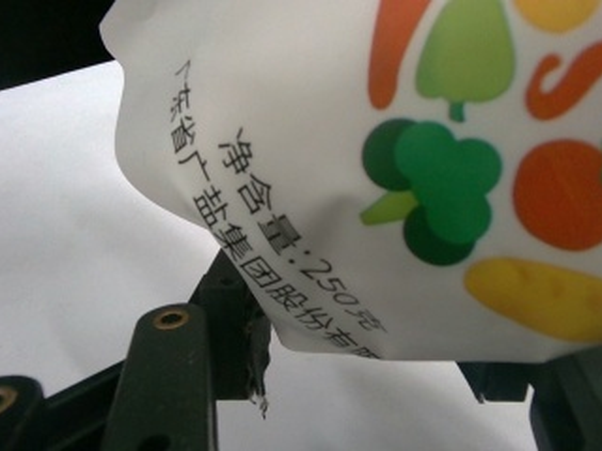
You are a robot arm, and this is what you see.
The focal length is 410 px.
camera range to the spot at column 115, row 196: 0.214 metres
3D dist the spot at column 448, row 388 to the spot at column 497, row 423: 0.017 metres
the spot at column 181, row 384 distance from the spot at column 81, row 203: 0.181 metres
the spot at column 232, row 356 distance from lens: 0.078 metres
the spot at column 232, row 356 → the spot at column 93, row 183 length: 0.182 metres
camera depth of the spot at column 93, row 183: 0.223 metres
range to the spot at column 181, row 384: 0.058 metres
